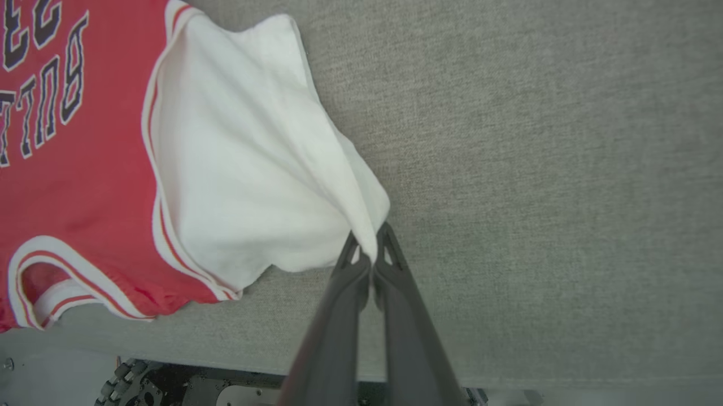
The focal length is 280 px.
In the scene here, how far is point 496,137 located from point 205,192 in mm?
135

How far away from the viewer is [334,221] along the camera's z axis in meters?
0.122

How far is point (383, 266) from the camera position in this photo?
0.271 feet

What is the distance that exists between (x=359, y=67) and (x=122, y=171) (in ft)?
0.481

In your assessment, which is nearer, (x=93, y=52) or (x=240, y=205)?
(x=240, y=205)

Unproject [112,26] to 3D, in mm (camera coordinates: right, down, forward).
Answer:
(-146, -103, 154)

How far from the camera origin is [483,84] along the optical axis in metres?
0.116

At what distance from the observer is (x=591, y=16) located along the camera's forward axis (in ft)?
0.346

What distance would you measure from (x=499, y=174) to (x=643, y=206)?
5.7 centimetres

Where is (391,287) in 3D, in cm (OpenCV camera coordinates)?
(0.8, 2.3, 7.4)

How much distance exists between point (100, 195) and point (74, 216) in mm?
29

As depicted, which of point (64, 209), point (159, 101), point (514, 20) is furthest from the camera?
point (64, 209)

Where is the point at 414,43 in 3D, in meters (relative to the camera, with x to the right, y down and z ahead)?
(0.024, -0.070, 0.122)

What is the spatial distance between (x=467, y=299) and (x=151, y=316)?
0.190m

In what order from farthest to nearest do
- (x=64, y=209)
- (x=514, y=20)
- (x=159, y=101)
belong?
(x=64, y=209)
(x=159, y=101)
(x=514, y=20)

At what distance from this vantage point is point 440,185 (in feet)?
0.410

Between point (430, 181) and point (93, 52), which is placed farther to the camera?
point (93, 52)

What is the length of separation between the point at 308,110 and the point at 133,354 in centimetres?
25.1

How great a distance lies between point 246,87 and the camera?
0.411 ft

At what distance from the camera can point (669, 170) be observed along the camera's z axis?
0.102m

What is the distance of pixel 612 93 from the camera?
0.106 metres

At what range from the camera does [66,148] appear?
17.0 cm
